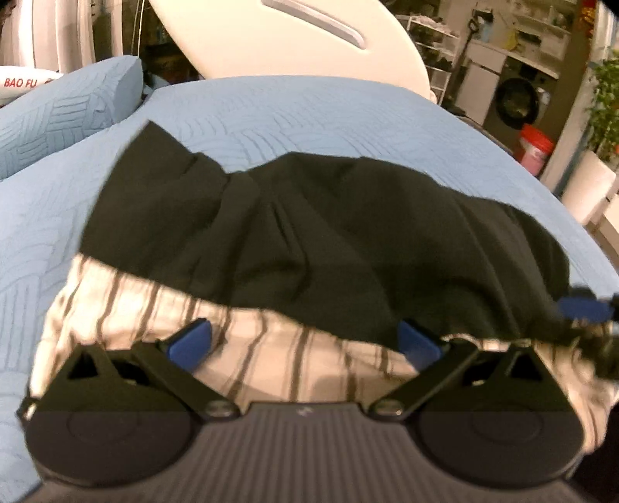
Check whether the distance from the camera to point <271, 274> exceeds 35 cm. nope
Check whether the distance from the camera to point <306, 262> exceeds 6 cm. yep
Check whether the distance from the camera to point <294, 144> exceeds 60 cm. nope
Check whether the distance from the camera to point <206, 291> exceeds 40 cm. nope
